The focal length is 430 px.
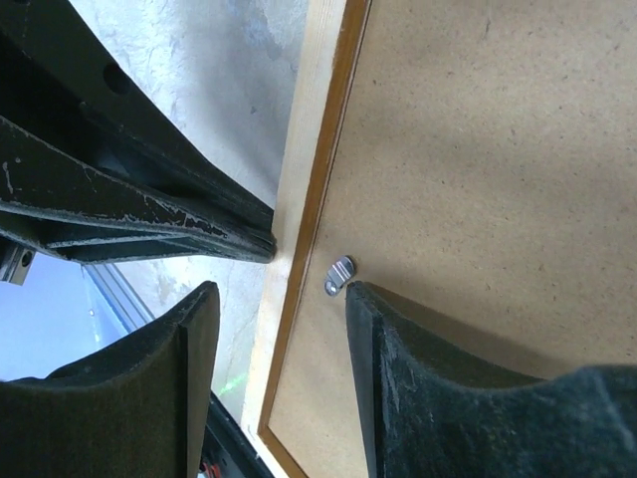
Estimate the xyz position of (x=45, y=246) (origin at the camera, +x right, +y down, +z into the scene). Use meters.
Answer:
(-0.093, 0.003, 0.139)

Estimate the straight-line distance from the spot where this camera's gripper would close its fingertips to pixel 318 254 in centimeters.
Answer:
2.3

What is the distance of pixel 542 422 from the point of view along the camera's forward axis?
4.3 centimetres

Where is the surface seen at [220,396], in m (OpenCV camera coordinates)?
(-0.073, 0.117, 0.313)

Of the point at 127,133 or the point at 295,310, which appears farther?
the point at 295,310

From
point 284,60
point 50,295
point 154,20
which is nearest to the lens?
point 284,60

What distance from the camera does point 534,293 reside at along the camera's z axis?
0.108m

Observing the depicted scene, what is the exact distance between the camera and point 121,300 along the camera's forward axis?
1.439 feet

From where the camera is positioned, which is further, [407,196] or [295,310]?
[295,310]

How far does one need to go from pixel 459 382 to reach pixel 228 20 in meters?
0.173

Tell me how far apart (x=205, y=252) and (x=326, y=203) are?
0.168ft

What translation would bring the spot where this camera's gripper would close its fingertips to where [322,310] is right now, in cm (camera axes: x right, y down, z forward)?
(1.4, 1.1, 2.4)

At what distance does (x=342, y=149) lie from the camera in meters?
0.141

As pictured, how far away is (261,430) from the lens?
23.5 centimetres

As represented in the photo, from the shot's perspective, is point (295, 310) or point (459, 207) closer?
point (459, 207)

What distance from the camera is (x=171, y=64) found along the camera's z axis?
8.98 inches

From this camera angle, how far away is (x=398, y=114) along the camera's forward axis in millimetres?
122

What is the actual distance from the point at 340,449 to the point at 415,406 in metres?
0.137

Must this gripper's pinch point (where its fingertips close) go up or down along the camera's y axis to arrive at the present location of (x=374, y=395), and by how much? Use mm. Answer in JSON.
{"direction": "down", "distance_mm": 20}

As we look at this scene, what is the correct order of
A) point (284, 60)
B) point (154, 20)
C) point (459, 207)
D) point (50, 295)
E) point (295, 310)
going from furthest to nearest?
point (50, 295) → point (154, 20) → point (295, 310) → point (284, 60) → point (459, 207)

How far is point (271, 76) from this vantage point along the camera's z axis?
17.1cm

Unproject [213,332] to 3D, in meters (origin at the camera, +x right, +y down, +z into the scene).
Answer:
(-0.033, 0.029, 0.132)

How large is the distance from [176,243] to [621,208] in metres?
0.136

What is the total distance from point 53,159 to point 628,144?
0.412 ft

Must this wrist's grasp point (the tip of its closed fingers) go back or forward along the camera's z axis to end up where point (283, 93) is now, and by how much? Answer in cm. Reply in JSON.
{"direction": "forward", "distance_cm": 2.0}

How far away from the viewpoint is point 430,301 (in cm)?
13.2

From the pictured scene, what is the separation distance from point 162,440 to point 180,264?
231mm
